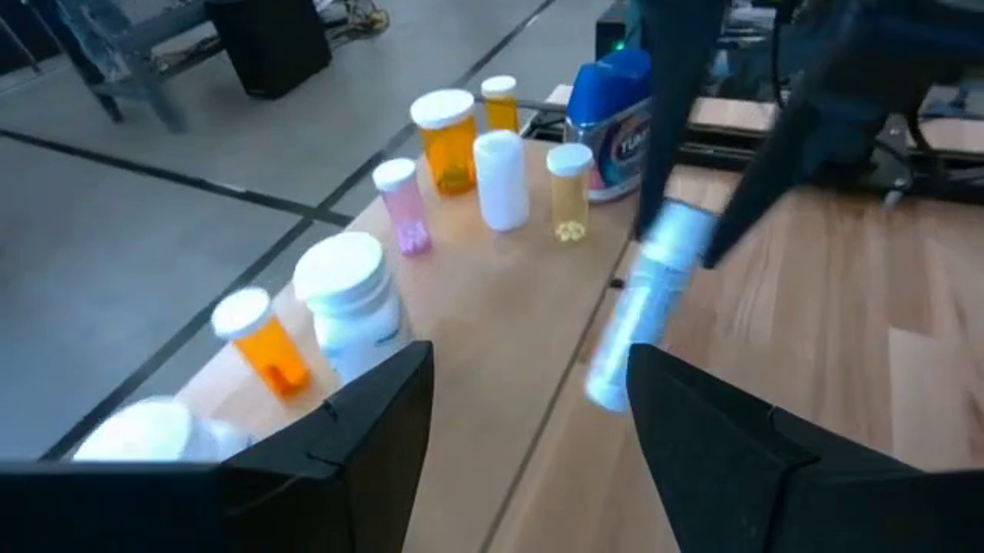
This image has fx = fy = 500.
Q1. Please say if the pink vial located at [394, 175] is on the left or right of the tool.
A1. Confirmed: left.

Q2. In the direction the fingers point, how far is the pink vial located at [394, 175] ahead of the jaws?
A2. About 8.3in.

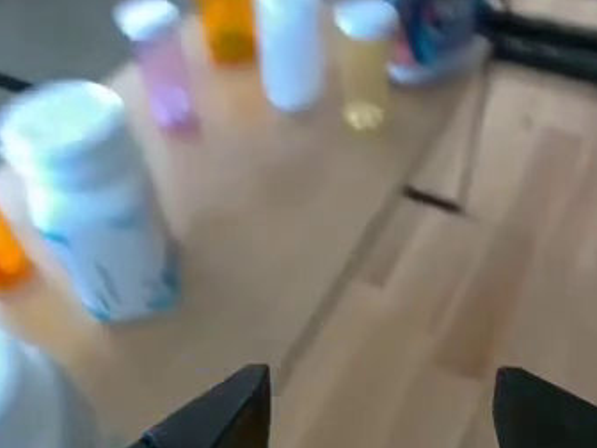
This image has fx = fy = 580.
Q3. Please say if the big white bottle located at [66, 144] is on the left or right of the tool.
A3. Confirmed: left.

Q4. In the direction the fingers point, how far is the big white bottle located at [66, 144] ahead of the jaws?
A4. About 3.3in.

